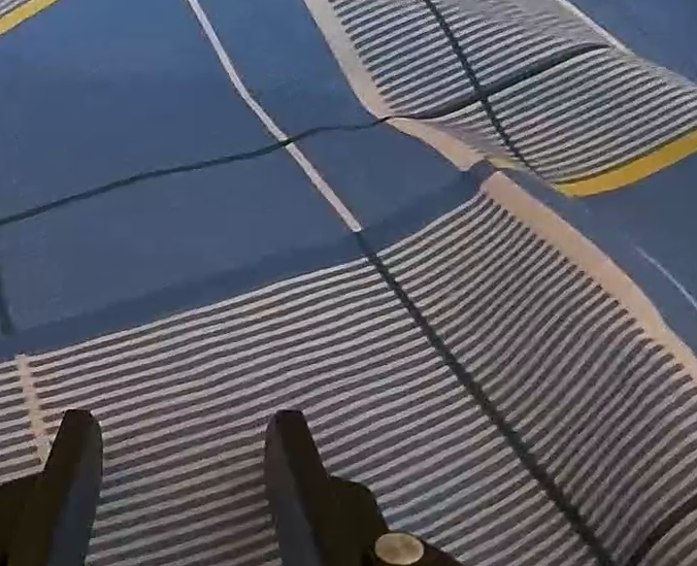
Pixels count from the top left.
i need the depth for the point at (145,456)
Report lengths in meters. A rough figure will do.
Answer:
0.12
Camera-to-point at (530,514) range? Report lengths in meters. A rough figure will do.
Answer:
0.12
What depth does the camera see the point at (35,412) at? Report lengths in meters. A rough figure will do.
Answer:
0.13
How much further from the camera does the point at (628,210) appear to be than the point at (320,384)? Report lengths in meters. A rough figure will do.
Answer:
0.05
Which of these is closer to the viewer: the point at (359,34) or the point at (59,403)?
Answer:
point at (59,403)
